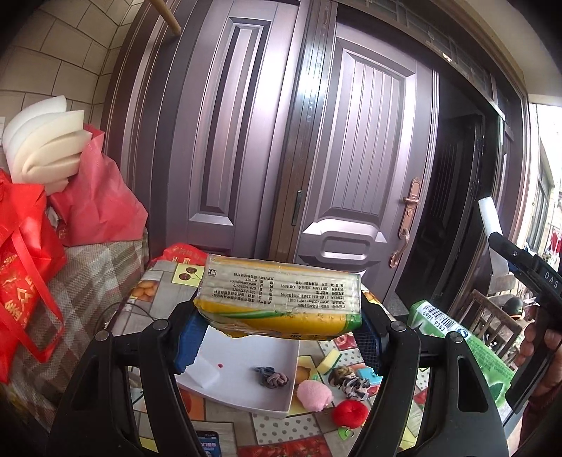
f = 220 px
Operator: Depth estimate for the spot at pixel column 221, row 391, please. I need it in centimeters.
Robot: 32.5 cm
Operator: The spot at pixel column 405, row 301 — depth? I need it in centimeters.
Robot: 200.8 cm
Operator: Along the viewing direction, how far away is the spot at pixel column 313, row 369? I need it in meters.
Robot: 0.428 m
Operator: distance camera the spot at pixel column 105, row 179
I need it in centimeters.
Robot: 44.3 cm
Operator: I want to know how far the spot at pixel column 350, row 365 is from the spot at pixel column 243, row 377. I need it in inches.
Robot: 10.5 in
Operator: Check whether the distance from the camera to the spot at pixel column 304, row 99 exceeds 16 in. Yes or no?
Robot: yes
